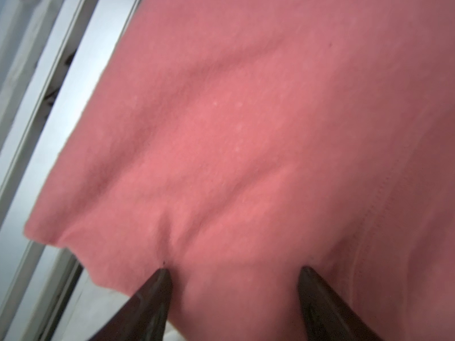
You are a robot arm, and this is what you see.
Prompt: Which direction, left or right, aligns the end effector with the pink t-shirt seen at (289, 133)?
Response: Right.

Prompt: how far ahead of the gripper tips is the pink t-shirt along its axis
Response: Around 0.025 m.

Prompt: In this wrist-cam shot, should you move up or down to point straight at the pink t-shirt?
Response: Up.

